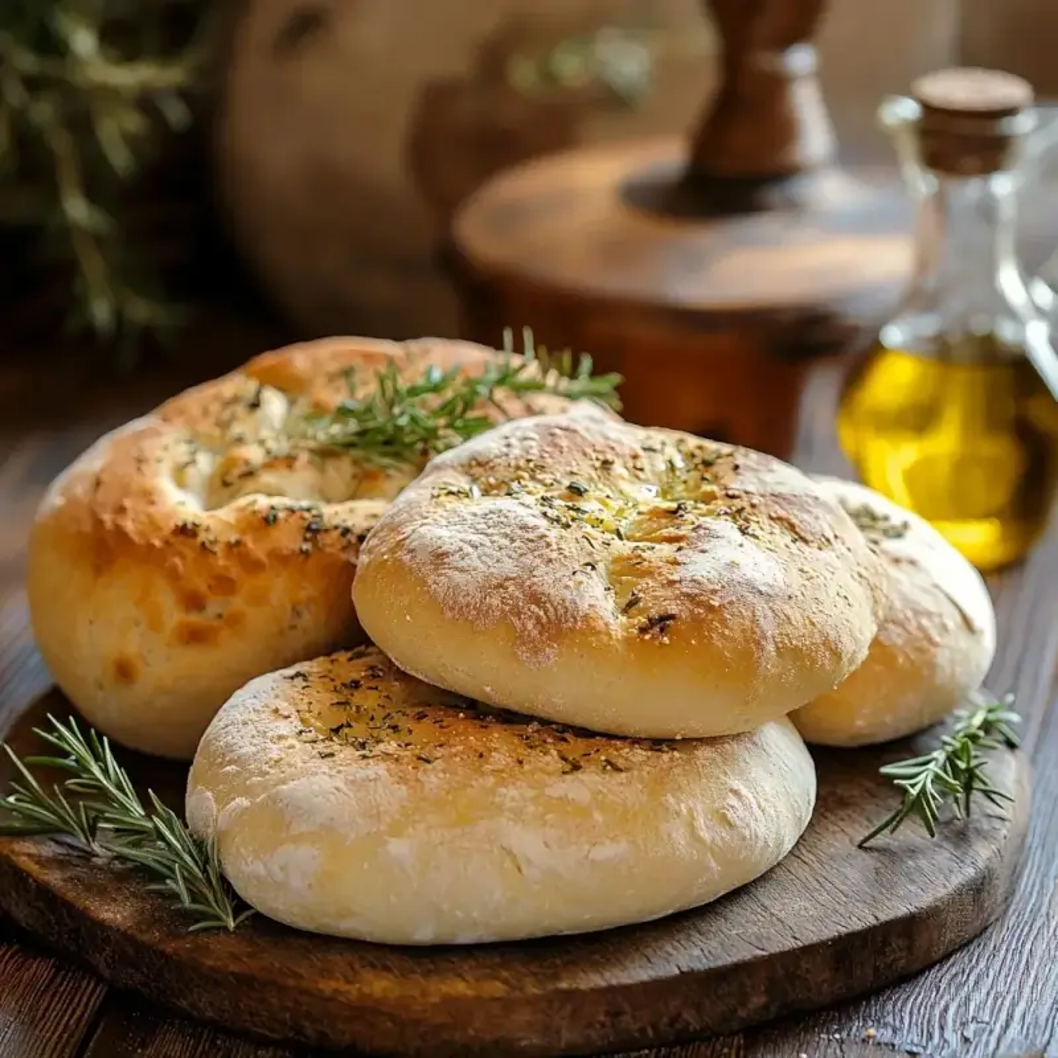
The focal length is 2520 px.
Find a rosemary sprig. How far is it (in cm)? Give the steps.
Position in the image: (451, 402)
Endpoints: (303, 437), (618, 376)
Span in pixels = √((618 - 303)² + (437 - 376)²) = 321 px
Real span ≈ 9.0 cm
Depth = focal length · real span / span in pixels = 2520 · 9.0 / 321 = 70.7 cm
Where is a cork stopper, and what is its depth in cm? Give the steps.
Position in the image: (972, 119)
Endpoints: (919, 127), (1033, 111)
Span in pixels = √((1033 - 919)² + (127 - 111)²) = 115 px
Real span ≈ 3.6 cm
Depth = focal length · real span / span in pixels = 2520 · 3.6 / 115 = 78.9 cm
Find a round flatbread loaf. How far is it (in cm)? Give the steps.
Position in the image: (478, 812)
Endpoints: (192, 791), (800, 833)
Span in pixels = √((800 - 192)² + (833 - 791)²) = 609 px
Real span ≈ 14.5 cm
Depth = focal length · real span / span in pixels = 2520 · 14.5 / 609 = 60.0 cm
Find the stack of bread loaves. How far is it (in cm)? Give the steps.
Position in the image: (507, 660)
Endpoints: (44, 647), (983, 667)
Span in pixels = √((983 - 44)² + (667 - 647)²) = 939 px
Real span ≈ 22.9 cm
Depth = focal length · real span / span in pixels = 2520 · 22.9 / 939 = 61.5 cm
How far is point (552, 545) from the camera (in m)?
0.615
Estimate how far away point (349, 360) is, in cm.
73.9
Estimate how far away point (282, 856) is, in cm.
59.3
